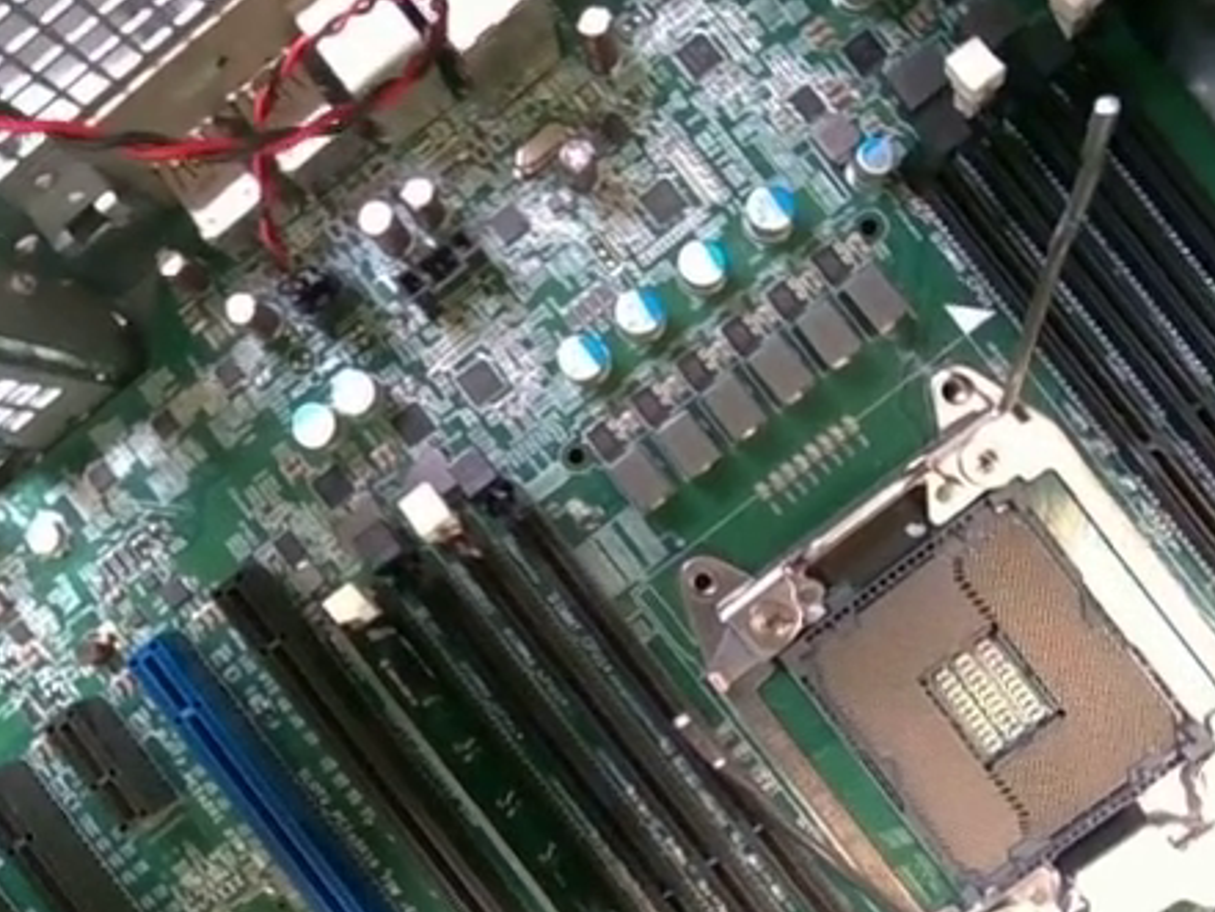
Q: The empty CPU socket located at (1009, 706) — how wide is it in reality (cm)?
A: ~4.8 centimeters
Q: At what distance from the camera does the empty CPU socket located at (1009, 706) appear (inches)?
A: ~7.7 inches
